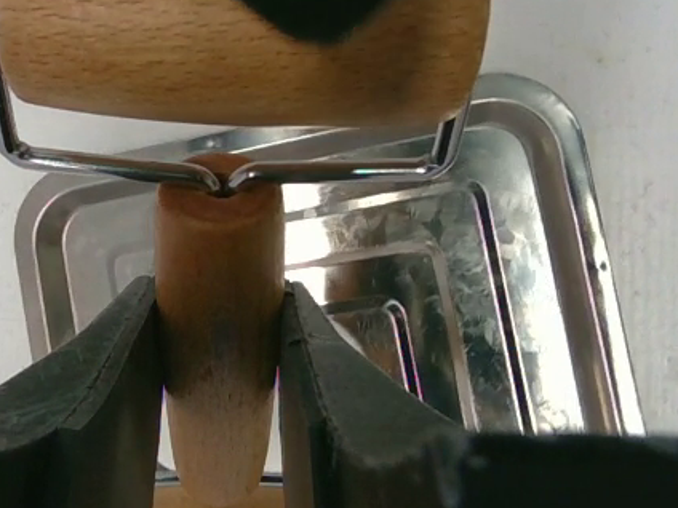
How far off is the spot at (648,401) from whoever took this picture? Maybe 0.308 meters.
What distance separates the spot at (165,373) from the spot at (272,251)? Estimated: 0.033 meters.
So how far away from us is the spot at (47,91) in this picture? Roughly 0.084 meters.
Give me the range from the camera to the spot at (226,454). Around 0.138 meters.
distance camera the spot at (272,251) It's 0.119 meters away.
